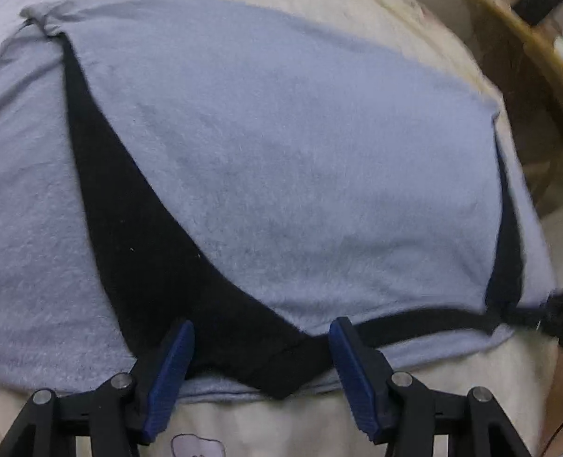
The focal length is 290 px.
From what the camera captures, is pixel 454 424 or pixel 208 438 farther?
pixel 208 438

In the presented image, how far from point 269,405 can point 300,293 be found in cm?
5.9

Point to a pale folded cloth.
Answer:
[3,26]

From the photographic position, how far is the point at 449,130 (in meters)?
0.273

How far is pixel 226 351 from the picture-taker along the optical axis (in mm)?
121

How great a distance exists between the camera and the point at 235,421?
0.368 feet

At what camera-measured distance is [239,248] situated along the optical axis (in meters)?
0.145

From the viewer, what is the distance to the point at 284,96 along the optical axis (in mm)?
206

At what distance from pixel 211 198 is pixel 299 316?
0.252 feet

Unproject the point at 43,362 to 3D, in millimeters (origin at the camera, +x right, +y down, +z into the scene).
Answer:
(-109, 61, 89)

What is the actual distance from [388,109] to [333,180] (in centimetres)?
12.2

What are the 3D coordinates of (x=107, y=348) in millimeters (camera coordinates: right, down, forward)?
(-77, 53, 105)

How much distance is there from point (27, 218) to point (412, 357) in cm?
22.7

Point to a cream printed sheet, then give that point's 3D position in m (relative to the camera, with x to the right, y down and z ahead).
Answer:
(260, 456), at (-0.008, 0.110, 0.108)

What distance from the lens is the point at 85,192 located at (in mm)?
127

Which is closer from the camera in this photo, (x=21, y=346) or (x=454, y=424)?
(x=454, y=424)

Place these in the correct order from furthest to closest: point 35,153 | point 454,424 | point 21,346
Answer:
point 35,153 > point 21,346 > point 454,424

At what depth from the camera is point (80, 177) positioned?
12.9cm

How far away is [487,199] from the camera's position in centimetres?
24.4

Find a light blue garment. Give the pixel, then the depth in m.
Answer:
(284,152), 0.181 m
